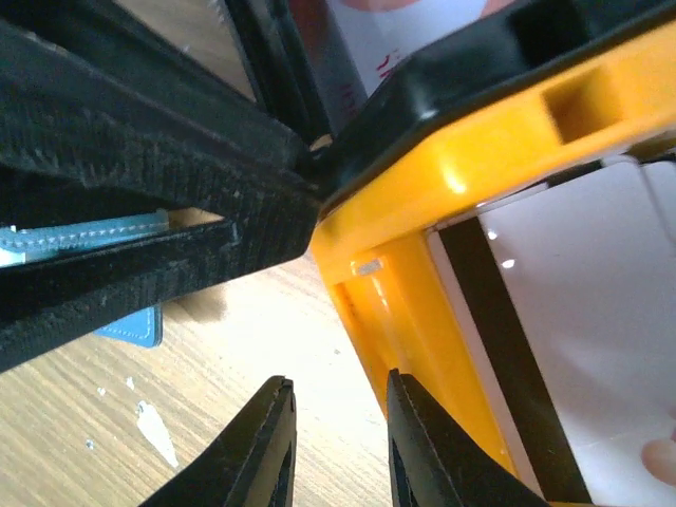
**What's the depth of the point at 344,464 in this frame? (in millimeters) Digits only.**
149

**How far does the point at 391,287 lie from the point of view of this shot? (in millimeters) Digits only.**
93

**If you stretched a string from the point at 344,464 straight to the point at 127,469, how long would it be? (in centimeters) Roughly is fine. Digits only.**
10

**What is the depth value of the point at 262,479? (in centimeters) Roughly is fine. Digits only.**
7

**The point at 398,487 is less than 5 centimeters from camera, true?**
no

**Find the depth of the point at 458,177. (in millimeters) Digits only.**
53

